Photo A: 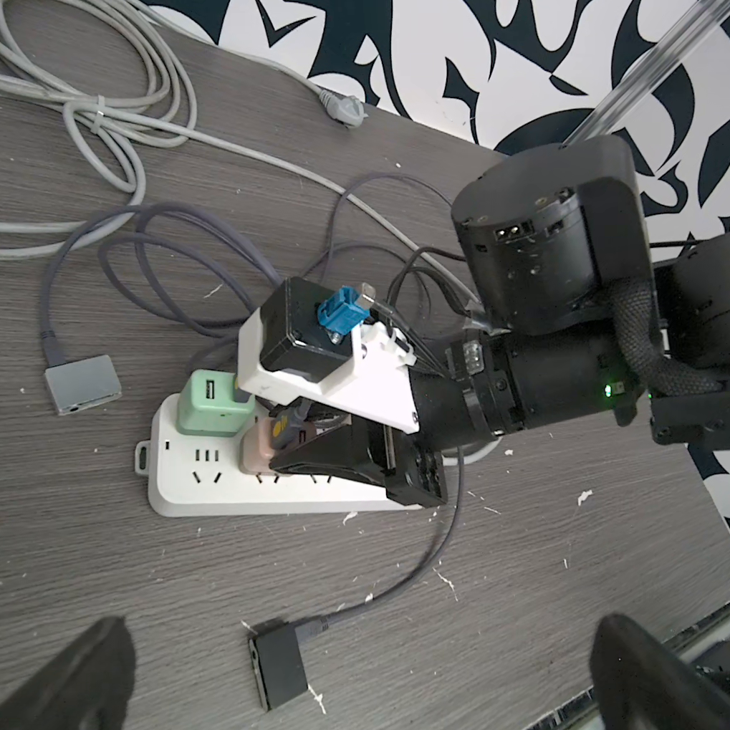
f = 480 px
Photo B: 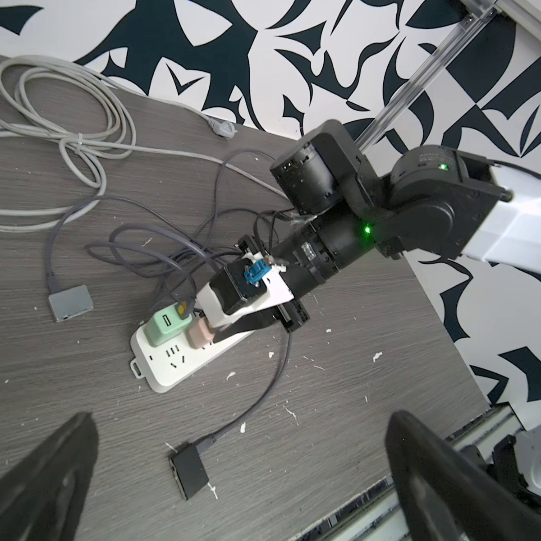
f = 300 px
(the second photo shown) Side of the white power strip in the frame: left.
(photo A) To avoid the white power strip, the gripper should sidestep right.
